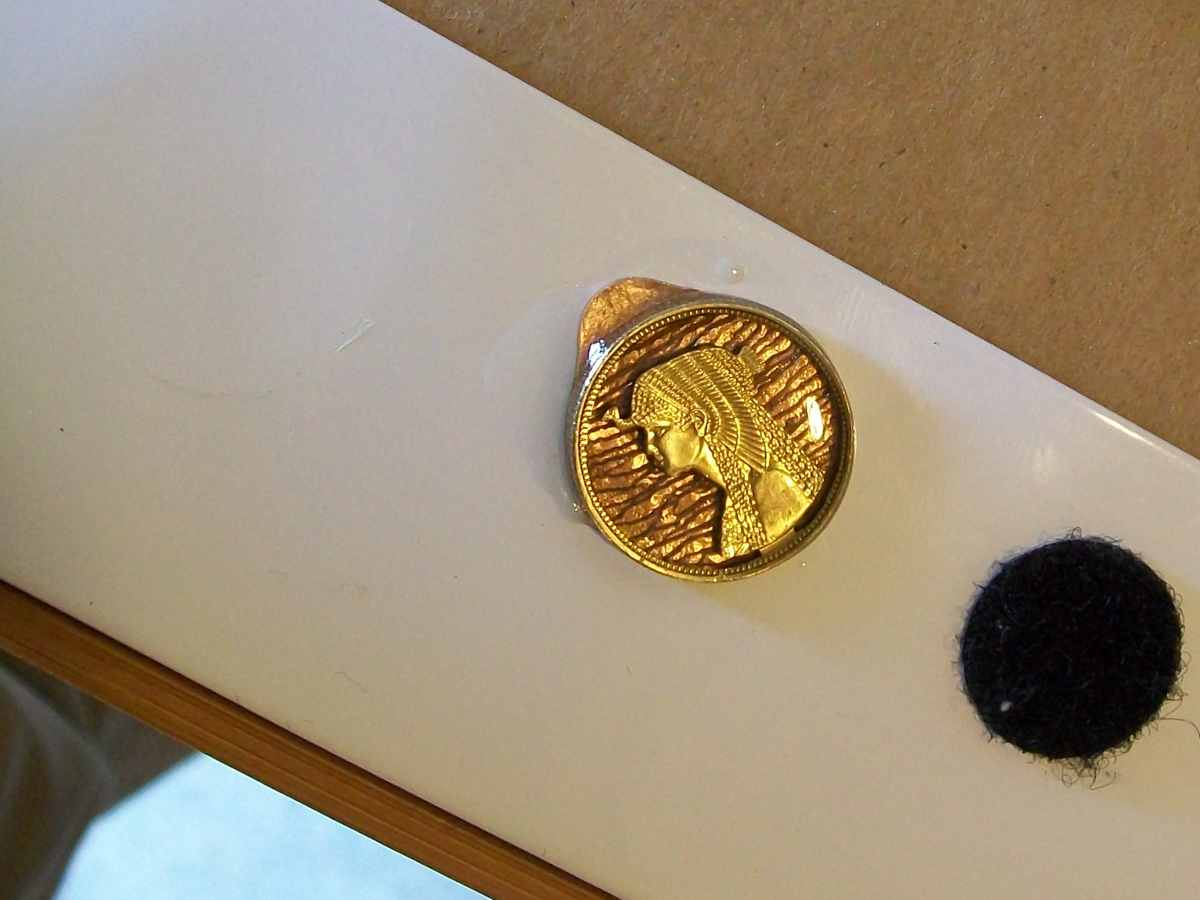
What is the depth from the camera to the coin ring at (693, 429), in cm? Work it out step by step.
Edge pixels: (705, 293), (705, 580)
Real span across the line of sight: about 2.5 cm
Span in pixels = 580 - 293 = 287 px
Focal length: about 2070 px
Distance = focal length * real span / span in pixels = 2070 * 2.5 / 287 = 18.0 cm
